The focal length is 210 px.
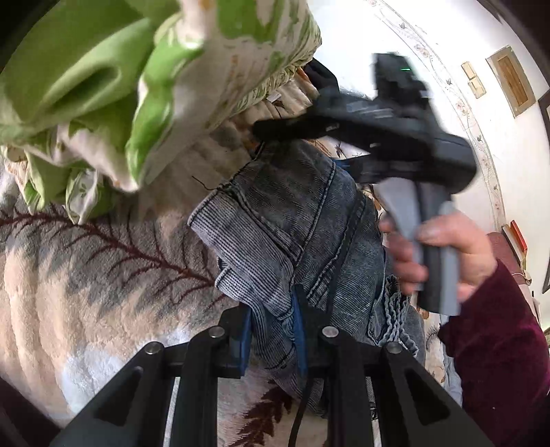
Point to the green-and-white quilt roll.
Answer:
(113, 79)

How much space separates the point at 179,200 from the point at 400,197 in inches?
6.35

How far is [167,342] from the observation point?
0.350ft

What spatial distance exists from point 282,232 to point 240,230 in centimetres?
2.8

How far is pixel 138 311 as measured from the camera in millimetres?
102

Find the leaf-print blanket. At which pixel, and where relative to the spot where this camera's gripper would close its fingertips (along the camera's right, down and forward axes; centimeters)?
(102, 275), offset (-10.1, -1.1, -3.5)

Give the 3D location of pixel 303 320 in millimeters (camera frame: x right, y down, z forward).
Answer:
(14, 38, 88)

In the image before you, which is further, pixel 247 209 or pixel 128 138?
pixel 247 209

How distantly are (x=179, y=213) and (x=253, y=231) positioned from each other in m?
0.063

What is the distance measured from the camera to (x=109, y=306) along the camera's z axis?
0.300ft

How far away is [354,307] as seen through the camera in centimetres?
14.2

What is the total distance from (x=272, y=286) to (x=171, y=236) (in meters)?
0.078

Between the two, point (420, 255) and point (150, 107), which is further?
point (420, 255)

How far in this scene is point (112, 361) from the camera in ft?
0.256

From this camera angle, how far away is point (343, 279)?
142mm

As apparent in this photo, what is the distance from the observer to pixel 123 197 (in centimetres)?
12.0

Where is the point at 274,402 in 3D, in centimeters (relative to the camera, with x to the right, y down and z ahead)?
(0.2, 13.2, 12.8)

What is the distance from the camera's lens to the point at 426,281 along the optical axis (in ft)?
0.400

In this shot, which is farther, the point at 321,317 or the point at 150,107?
the point at 321,317
